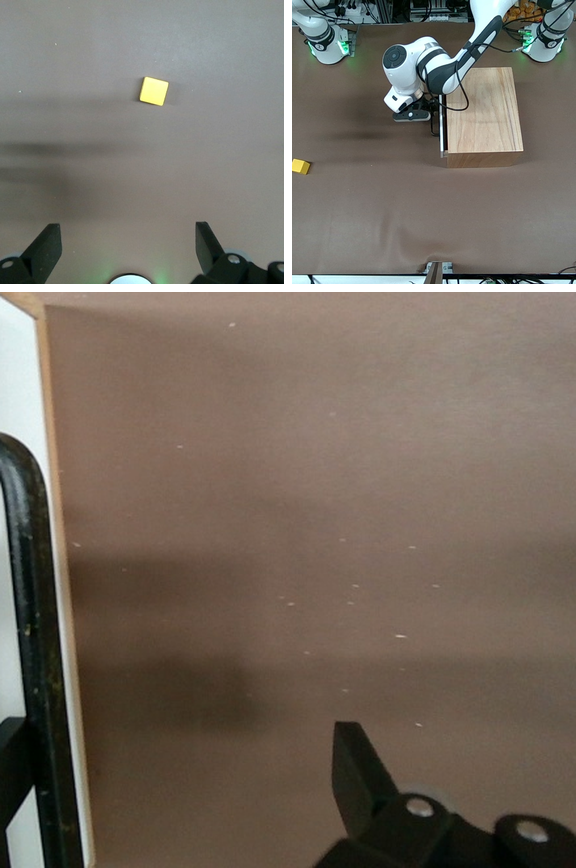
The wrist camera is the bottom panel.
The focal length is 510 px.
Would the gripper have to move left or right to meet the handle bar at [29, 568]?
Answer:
left
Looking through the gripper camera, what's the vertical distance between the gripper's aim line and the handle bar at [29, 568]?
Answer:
up: 0.062 m
